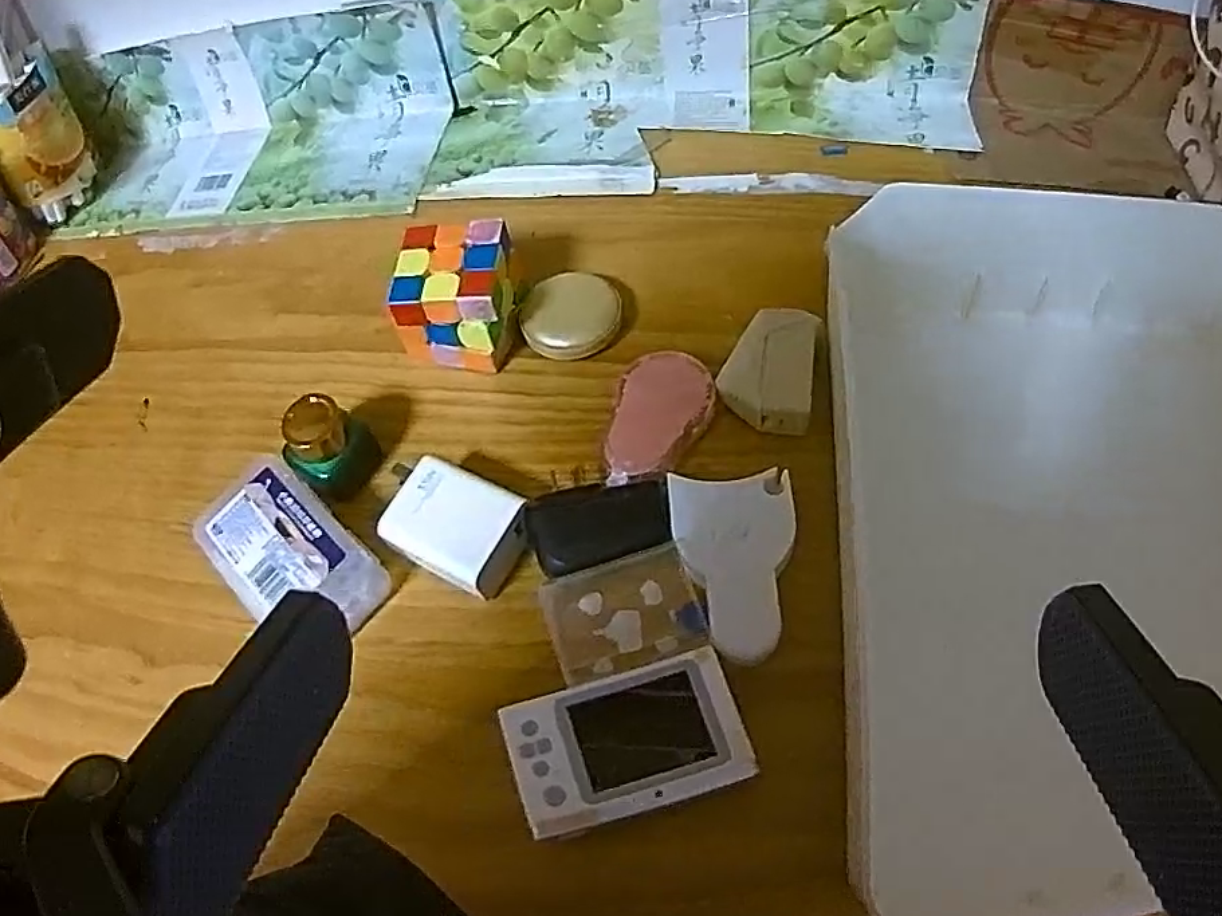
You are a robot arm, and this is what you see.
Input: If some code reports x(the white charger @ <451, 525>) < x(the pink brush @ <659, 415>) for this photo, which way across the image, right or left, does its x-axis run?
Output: right
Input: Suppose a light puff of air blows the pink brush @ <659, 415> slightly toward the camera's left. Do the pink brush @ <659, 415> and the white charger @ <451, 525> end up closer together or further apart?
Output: closer together
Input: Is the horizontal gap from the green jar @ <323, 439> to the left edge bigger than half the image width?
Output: no
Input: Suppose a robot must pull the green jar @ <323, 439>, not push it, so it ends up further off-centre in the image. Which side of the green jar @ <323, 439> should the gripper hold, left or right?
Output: left
